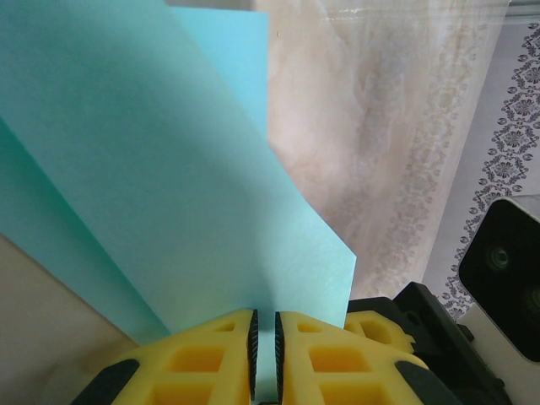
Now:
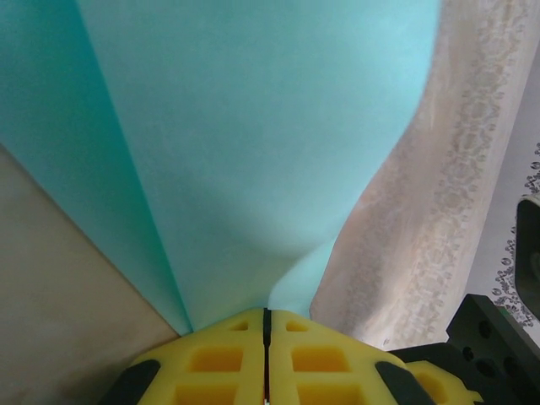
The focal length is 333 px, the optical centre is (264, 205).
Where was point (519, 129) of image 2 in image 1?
[469, 148]
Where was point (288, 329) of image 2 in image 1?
on the gripper
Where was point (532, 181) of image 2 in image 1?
[479, 196]
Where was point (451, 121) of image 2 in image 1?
[407, 143]
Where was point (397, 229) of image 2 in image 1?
[356, 238]
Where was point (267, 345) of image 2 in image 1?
on the gripper
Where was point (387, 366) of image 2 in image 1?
on the gripper
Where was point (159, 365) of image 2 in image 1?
on the gripper
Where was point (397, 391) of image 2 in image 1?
on the gripper
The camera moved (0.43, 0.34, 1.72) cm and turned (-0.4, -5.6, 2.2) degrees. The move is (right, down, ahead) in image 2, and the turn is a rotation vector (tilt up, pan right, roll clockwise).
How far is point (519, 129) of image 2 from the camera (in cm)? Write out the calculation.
Same point in image 1: (469, 148)
Lens distortion: small
Corrected for the turn = (469, 148) rotated by (0.4, 5.6, -2.2) degrees = (515, 133)
Disparity in x = 515 - 519 = -4 px, too small to triangulate
Estimated depth: about 59.5 cm
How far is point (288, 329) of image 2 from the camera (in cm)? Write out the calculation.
Same point in image 1: it moves with the camera, so can't triangulate
Estimated depth: about 8.0 cm
